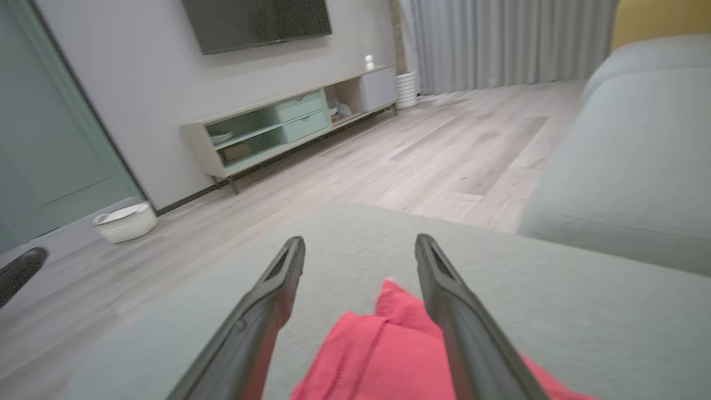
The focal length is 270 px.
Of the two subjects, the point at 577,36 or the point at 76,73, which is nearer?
the point at 76,73

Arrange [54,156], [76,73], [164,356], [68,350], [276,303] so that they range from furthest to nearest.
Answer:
[54,156] > [76,73] > [68,350] > [164,356] > [276,303]

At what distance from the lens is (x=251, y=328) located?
0.070 meters

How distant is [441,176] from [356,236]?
43.52 inches

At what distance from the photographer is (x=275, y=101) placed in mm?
1904

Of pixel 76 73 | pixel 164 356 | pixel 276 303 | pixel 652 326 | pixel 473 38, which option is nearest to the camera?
pixel 276 303

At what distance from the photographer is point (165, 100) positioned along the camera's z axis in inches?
68.31

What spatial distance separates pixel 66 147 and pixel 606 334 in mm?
3212

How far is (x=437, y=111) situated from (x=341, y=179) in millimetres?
1586

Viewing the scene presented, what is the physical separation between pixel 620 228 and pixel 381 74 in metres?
2.670

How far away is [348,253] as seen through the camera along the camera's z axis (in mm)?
364

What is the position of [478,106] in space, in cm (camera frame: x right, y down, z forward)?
(112.7, -106.9, 250.5)

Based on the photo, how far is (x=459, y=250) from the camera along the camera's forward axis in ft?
1.058

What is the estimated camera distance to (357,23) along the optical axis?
2.730 m

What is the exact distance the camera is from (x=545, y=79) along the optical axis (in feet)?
9.140

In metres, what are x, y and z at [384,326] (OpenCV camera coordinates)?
(0.019, 0.069, 0.179)

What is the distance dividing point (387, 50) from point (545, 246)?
3447 millimetres

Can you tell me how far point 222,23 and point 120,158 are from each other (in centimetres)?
110.4

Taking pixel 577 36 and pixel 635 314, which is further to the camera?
pixel 577 36

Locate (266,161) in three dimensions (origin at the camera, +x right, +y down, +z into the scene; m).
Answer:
(-0.803, -0.545, 2.466)

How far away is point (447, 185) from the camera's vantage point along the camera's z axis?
1.284 metres

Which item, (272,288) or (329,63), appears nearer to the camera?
(272,288)

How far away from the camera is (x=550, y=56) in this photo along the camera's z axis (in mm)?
2669
